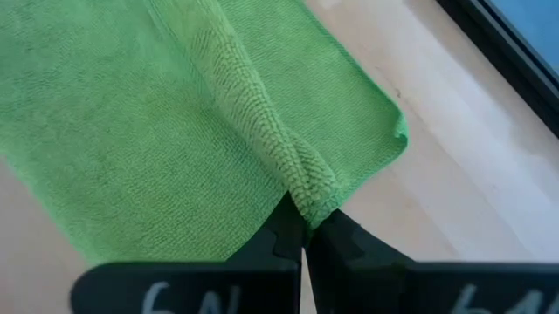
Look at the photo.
Input: Please tell me the depth of the point at column 514, row 204 as seen from the camera.
Output: 209 mm
Input: What's the camera's distance to the point at column 90, row 277?
Output: 35 mm
Input: Is the distance from the camera to the point at column 122, row 89 smaller than the distance from the camera to the point at column 437, row 51?
Output: Yes
Input: camera distance: the point at column 313, row 247 less than the point at column 68, row 115?
Output: Yes
Input: So how far away from us is the point at column 168, row 63 in this picture?
Output: 173 mm
Input: What distance separates the point at column 90, row 277 from the point at column 168, row 63?
Output: 163 mm
